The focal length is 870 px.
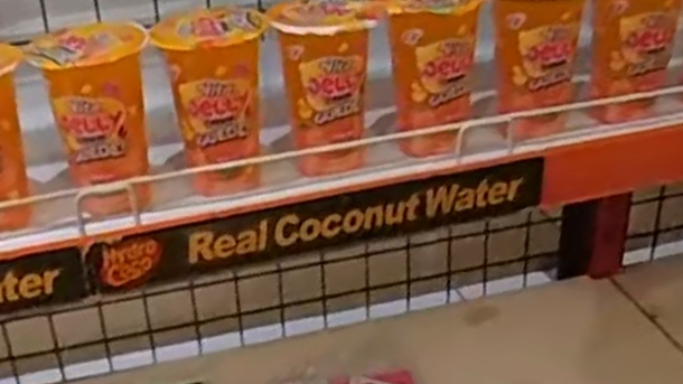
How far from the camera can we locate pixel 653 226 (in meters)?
1.16

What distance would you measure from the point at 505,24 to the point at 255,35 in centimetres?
16.9

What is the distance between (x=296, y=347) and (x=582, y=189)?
48.1 centimetres

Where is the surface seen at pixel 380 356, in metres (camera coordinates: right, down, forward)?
(0.040, 0.177, 0.954)

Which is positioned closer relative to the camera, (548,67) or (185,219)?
(185,219)

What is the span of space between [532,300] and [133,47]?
2.257 feet

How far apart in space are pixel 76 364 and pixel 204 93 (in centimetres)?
56.5

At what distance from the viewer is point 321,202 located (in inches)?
21.20

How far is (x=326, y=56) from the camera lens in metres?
0.53

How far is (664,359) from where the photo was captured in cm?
96.8

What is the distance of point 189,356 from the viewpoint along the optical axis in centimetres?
101.1

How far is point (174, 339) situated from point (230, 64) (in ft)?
1.84

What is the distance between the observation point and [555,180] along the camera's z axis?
59.0 centimetres

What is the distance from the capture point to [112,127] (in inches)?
20.06

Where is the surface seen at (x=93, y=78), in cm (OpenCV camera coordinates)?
(-14.2, -6.5, 49.0)

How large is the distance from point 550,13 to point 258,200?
0.22m

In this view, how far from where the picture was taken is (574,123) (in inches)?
24.37

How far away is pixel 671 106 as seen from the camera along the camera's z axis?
64.4 cm

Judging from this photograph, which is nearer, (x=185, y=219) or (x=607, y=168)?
(x=185, y=219)

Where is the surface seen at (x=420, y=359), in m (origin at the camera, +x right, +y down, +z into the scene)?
(0.082, 0.178, 0.948)
